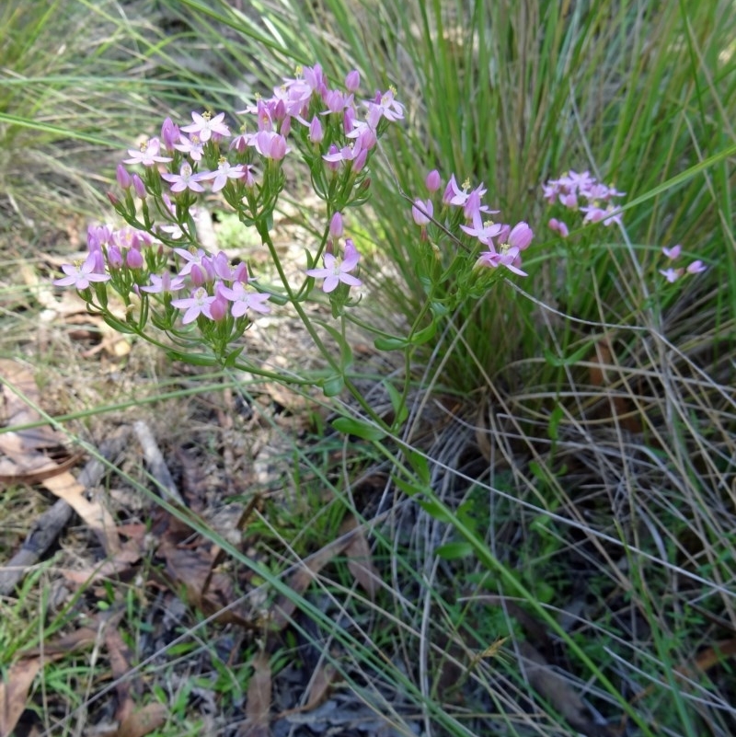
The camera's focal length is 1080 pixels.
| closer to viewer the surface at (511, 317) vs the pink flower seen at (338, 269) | the pink flower seen at (338, 269) |
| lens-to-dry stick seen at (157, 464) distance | 41.9 cm |
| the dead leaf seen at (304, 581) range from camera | 38.0 cm |
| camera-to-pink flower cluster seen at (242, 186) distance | 29.6 cm |
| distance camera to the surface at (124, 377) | 44.6 cm |
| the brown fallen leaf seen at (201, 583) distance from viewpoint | 38.2 cm |
